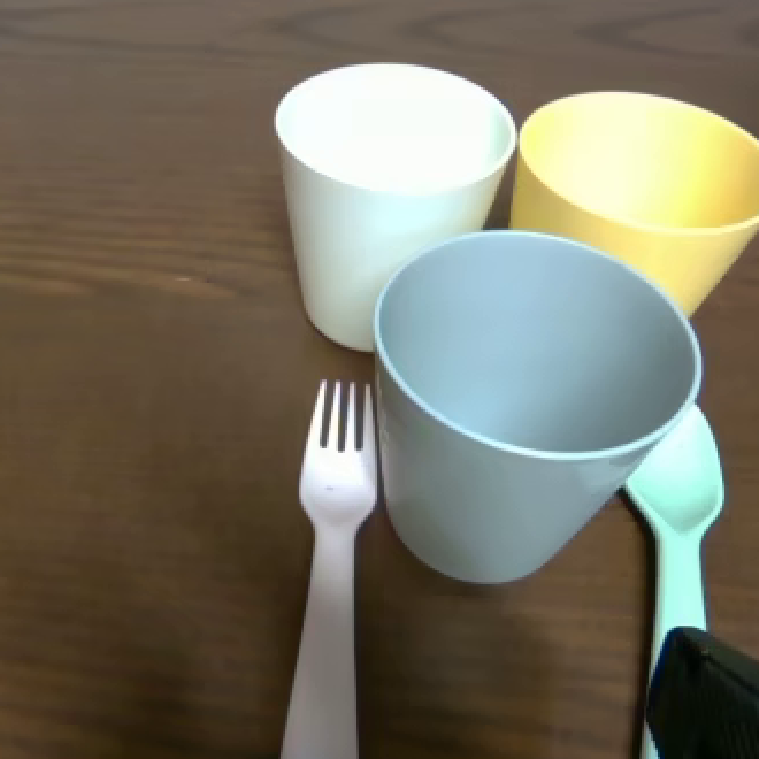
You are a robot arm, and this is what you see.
Q1. If the camera rolled a full turn around its lens axis, which side of the image would the grey cup @ (537,346) be on, left or right?
A1. right

Q2. Scanning the photo from top to bottom, do you reach the yellow cup @ (649,180) after the grey cup @ (537,346)?
A2. no

Q3. With y pointing up, when moving the mouse from the grey cup @ (537,346) to the yellow cup @ (649,180), is the vertical offset negative or positive?
A3. positive

